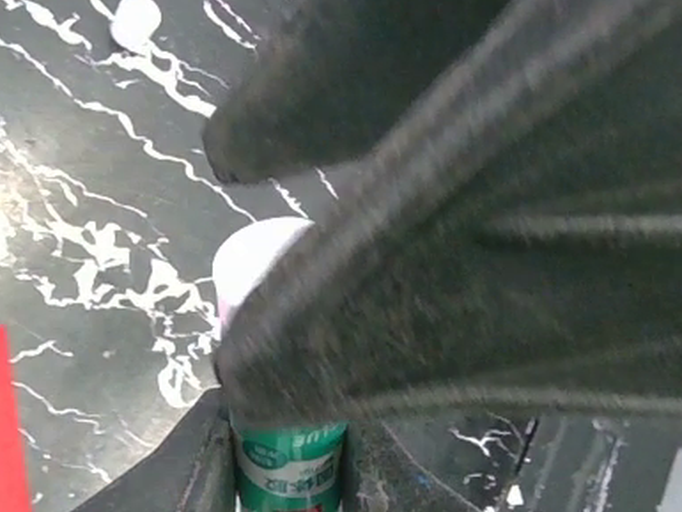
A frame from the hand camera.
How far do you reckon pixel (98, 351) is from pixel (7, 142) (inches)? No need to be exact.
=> 4
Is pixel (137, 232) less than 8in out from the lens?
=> No.
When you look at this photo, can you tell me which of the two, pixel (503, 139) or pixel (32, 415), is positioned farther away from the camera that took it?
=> pixel (32, 415)
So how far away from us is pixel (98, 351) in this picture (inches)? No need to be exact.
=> 14
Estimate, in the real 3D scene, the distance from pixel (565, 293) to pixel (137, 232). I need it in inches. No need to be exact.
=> 13
